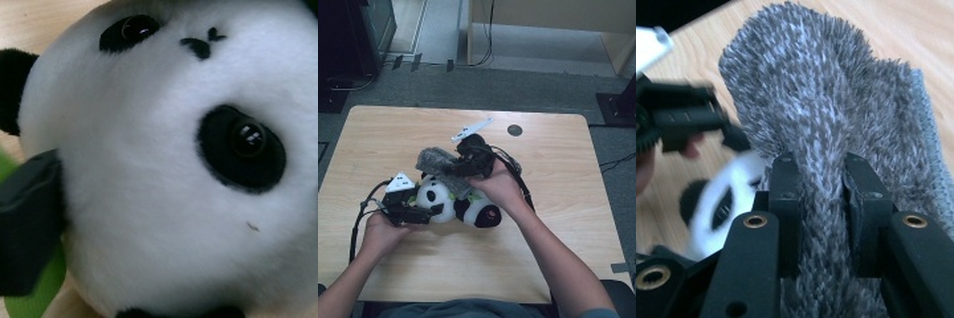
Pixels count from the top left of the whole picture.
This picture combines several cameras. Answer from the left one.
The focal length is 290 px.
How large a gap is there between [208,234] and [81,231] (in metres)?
0.033

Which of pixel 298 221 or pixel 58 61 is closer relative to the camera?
pixel 298 221

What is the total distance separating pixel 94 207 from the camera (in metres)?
0.073

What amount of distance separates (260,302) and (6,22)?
26.1 centimetres

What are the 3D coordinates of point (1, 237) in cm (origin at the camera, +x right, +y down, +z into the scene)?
(-3.4, 1.7, 6.2)

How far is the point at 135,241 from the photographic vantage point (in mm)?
68

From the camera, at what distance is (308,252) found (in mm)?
76

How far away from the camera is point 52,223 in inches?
2.95

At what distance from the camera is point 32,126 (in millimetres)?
96

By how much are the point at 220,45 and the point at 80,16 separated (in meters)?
0.223

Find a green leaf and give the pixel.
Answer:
(42, 297)

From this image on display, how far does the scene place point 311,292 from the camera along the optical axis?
0.264ft

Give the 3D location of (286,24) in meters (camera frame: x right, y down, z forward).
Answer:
(0.036, -0.038, 0.079)

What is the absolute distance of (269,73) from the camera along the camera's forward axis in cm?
7.5

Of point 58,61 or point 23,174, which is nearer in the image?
point 23,174

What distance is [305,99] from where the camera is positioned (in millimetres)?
78

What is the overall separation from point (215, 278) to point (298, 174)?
3.4cm
